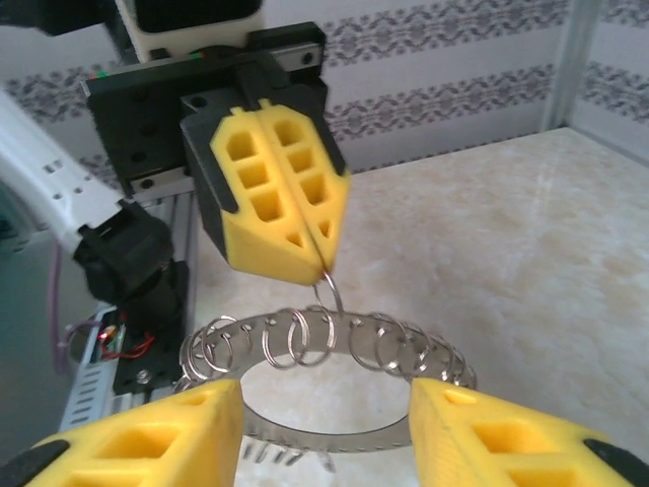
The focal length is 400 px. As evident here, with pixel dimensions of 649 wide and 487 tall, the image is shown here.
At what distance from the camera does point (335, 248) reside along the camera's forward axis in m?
0.140

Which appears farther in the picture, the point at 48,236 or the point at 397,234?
the point at 48,236

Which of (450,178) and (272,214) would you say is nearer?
(272,214)

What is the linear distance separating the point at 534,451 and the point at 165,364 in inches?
16.78

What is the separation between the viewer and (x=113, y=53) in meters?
0.574

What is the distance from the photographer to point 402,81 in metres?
0.708

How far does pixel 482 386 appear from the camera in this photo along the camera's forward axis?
369mm

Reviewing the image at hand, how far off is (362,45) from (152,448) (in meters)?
0.698

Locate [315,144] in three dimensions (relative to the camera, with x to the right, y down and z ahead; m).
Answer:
(-0.003, -0.038, 0.147)

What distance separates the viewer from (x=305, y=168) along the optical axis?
150mm

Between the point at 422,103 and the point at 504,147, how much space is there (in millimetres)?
170

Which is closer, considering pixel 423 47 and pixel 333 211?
pixel 333 211

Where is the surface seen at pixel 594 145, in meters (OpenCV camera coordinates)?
(0.472, -0.179, 0.689)

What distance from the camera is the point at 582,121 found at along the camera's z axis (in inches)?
30.24

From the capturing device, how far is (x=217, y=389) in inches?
3.26

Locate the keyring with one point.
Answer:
(304, 340)

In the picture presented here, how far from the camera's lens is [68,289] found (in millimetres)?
556

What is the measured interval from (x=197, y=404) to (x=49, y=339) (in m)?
0.517
